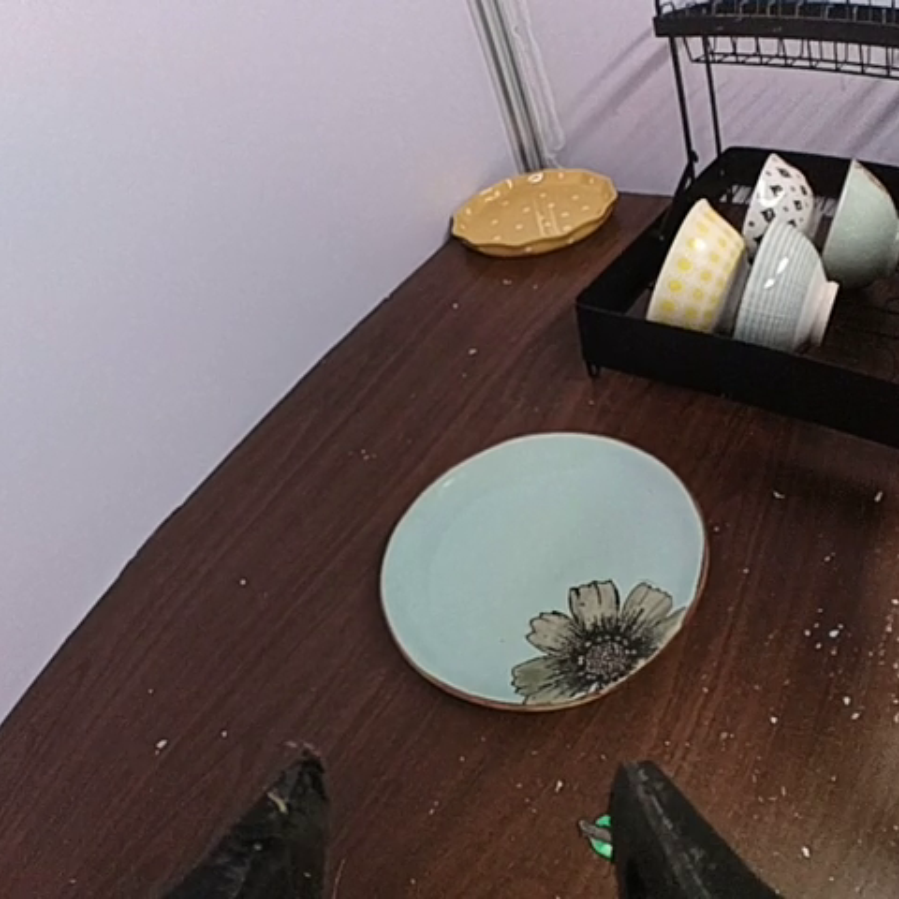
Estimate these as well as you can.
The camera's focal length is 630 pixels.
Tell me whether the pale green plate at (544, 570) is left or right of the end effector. right
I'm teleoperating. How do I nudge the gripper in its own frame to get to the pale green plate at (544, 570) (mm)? right by 44, then down by 128, then forward by 254
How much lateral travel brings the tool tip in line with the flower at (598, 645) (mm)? right by 70
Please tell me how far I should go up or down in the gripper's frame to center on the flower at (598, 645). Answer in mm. down by 142
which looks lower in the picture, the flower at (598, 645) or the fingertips the fingertips
